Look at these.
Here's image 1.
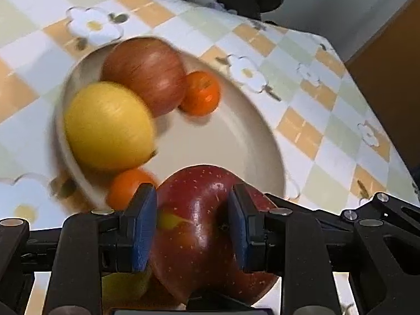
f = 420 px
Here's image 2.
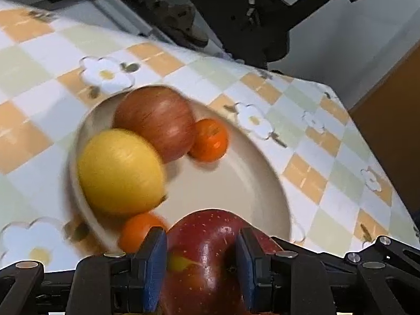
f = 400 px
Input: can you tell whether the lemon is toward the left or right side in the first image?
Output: left
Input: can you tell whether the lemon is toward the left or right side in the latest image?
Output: left
